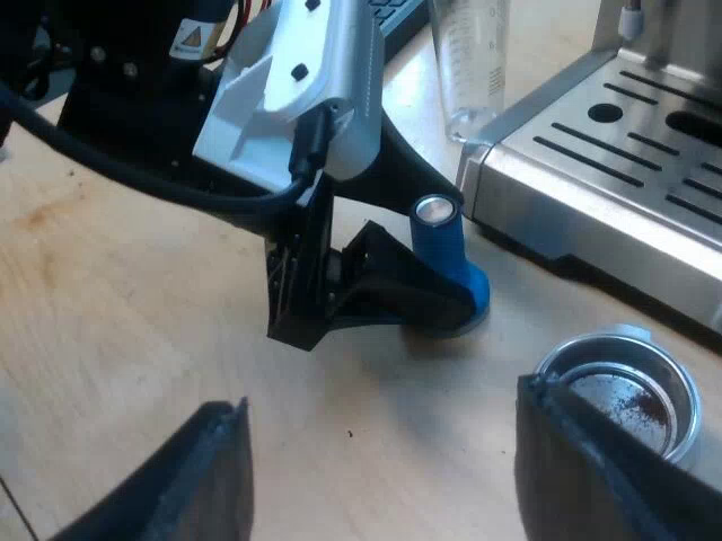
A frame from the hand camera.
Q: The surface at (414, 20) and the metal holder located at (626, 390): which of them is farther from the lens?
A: surface at (414, 20)
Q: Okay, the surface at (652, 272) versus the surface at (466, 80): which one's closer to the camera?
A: surface at (652, 272)
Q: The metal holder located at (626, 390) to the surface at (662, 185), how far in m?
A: 0.117
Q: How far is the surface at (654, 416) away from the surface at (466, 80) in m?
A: 0.255
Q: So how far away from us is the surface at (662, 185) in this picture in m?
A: 0.338
